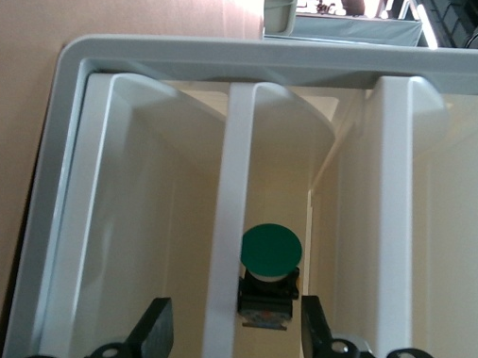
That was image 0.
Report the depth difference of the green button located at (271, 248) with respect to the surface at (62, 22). 37mm behind.
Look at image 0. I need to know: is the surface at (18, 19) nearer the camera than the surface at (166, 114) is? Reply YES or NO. YES
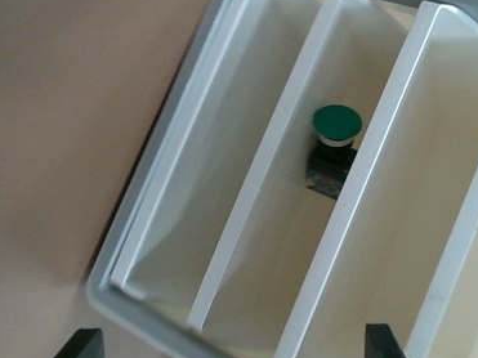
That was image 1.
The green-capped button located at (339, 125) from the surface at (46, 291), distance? Best guess: 234mm.
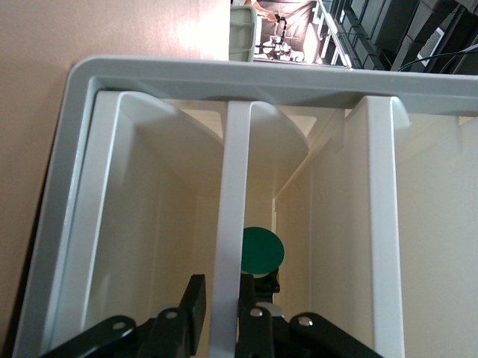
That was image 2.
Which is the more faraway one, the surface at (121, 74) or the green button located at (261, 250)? The green button located at (261, 250), by depth.
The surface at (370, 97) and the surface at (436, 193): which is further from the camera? It would be the surface at (436, 193).
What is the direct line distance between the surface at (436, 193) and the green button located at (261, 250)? Roughly 115mm in a straight line.
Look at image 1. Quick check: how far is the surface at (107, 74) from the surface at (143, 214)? About 102mm.
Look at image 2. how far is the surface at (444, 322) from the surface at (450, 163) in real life Approximately 90mm.
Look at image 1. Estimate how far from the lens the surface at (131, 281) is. I'd say 367mm.
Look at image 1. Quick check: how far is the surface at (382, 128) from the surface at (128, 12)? Around 167mm, point to point.
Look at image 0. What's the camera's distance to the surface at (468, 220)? Depth: 182mm.
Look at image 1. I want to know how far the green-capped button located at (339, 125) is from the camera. It's about 371mm away.
